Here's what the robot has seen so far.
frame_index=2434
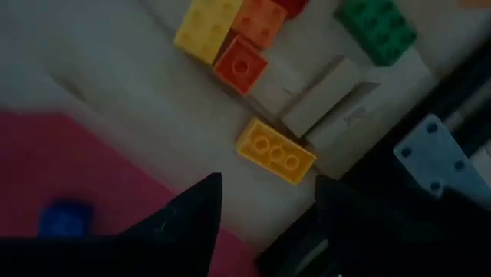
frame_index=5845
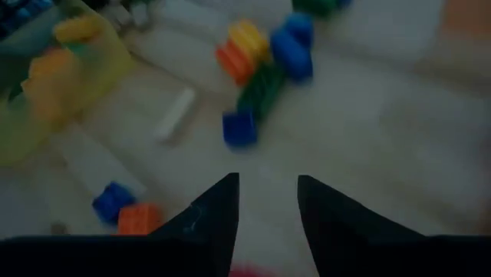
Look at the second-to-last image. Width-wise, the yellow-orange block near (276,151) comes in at 3.2 centimeters.
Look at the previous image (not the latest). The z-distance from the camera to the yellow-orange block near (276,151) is 21.7 centimeters.
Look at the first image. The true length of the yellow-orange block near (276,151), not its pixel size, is 6.7 centimeters.
